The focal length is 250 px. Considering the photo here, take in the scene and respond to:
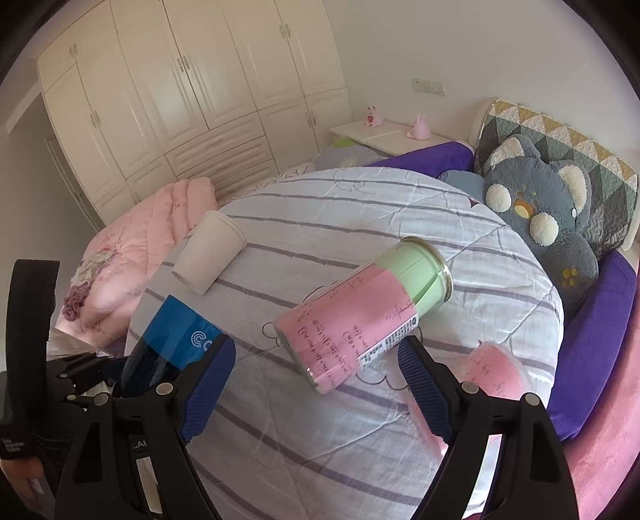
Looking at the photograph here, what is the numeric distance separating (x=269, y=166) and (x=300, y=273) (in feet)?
6.24

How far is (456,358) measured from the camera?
173mm

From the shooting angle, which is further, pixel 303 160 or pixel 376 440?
pixel 303 160

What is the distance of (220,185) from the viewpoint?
1841 mm

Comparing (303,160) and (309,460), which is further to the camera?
(303,160)

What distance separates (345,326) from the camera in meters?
0.16

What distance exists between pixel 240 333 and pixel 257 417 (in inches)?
3.62

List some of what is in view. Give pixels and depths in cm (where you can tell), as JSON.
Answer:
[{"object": "pink quilt", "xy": [132, 248], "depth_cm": 84.2}, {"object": "purple sofa", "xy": [591, 340]}, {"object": "grey plush toy", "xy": [544, 216]}]

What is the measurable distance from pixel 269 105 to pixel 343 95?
0.65 m

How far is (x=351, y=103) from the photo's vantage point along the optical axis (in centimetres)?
174.4

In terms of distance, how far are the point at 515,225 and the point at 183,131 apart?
2.06 meters

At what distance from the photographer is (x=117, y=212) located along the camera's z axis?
1.55 m

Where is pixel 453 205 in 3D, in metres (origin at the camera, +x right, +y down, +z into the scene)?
(0.197, -0.099, 0.304)

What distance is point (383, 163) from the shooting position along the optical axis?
0.75 meters

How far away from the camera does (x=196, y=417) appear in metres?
0.07

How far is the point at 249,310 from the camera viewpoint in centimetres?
26.3

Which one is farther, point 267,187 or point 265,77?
point 265,77

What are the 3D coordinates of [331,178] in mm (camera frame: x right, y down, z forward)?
(29, -175, 429)
